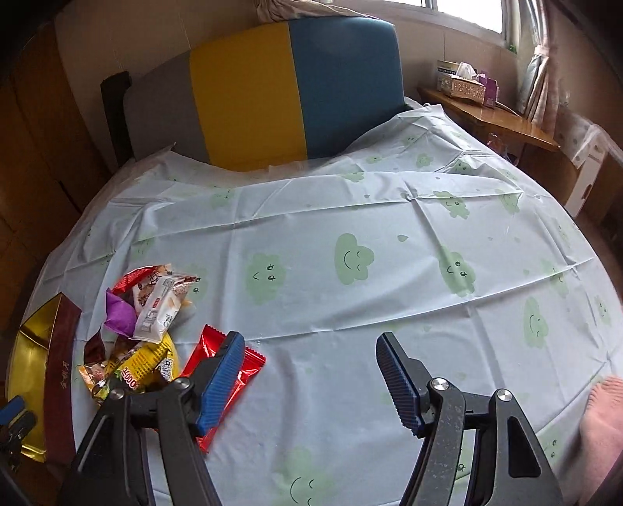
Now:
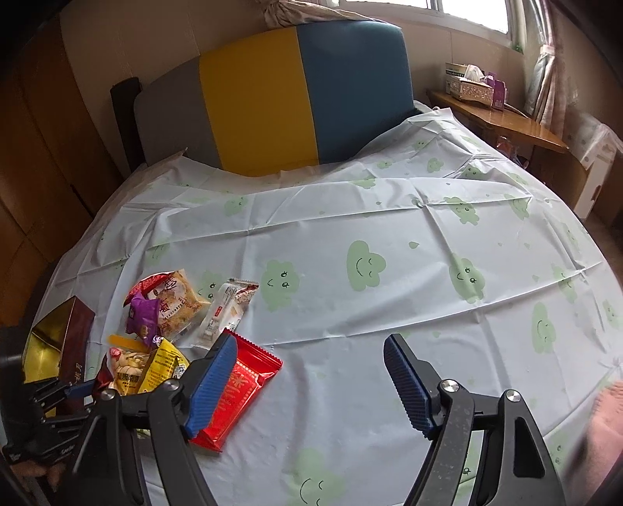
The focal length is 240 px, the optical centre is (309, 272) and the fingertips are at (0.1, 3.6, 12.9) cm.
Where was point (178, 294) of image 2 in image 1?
[162, 289]
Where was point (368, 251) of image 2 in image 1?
[356, 244]
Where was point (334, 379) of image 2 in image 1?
[322, 374]
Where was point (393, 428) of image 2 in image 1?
[382, 425]
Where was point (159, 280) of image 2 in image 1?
[143, 273]
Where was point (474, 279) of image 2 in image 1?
[465, 272]
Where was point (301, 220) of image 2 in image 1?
[288, 213]
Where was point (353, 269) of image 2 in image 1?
[340, 262]
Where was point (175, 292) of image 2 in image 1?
[160, 286]
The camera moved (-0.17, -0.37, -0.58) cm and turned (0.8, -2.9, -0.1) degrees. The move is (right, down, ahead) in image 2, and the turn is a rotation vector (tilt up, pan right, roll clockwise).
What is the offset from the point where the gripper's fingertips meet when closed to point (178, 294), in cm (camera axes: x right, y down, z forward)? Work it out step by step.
Same point in image 1: (162, 289)
Lens distortion: too large to triangulate
Depth ~ 25.0 cm
Right of the camera ~ -15.4 cm
Down from the camera ~ 2.6 cm
From the fingertips = (right, down, depth) - fingertips = (-15.4, 2.6, 25.0) - (0.1, 3.6, 12.9) = (-15.5, -1.0, 12.1) cm
Between the fingers? no
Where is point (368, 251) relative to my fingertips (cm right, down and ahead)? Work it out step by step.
Same point in image 1: (356, 244)
Lens distortion: small
With the camera's turn undone = (356, 244) rotated by (-0.8, 2.9, 0.1) degrees = (369, 247)
Parallax in y = 247 - 251 = -4 px, too small to triangulate
Depth ~ 27.4 cm
Right of the camera ~ 6.9 cm
Down from the camera ~ -2.4 cm
From the fingertips = (right, down, depth) - fingertips = (6.9, -2.4, 27.4) - (0.1, 3.6, 12.9) = (6.8, -6.0, 14.5) cm
Between the fingers? no
